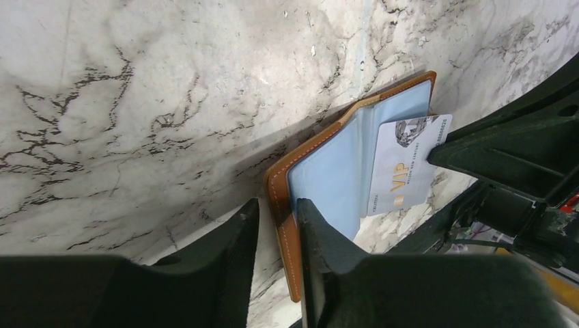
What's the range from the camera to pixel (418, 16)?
7.3 inches.
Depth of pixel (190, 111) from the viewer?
4.6 inches.
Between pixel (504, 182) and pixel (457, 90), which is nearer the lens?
Pixel (504, 182).
